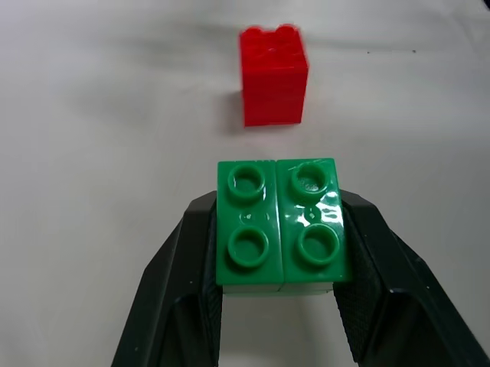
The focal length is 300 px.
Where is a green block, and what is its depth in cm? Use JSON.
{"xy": [249, 259], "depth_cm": 7.2}
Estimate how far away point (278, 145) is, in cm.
15.1
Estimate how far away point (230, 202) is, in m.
0.079
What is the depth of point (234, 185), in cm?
8.1
